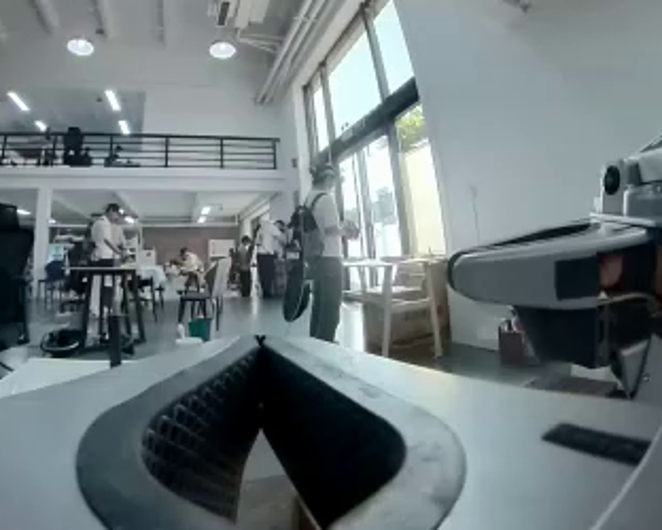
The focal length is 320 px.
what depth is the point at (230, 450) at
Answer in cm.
Somewhere near 9.7 centimeters.
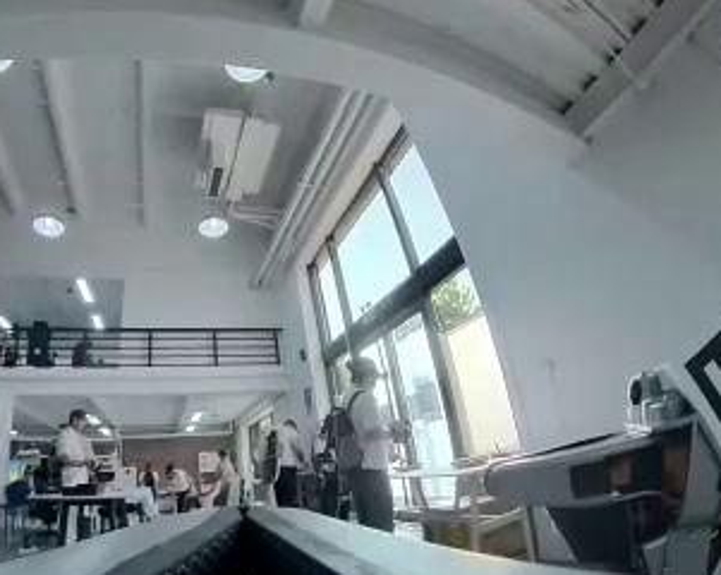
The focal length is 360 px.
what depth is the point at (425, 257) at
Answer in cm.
Somewhere near 405.6 centimeters.
